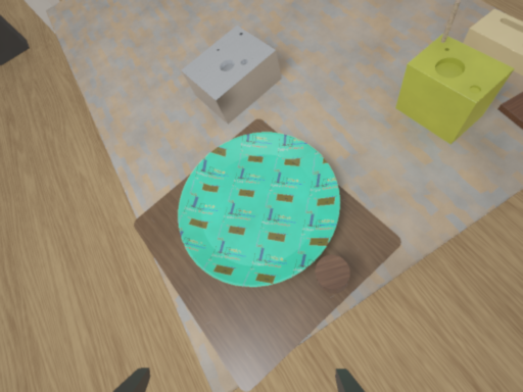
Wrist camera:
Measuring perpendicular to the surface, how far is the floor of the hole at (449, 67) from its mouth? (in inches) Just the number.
0.3
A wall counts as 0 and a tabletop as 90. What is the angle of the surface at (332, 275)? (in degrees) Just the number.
90
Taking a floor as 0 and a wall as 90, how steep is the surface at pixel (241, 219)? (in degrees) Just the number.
0
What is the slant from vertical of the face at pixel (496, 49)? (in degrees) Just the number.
1
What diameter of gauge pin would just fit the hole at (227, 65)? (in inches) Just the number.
0.9
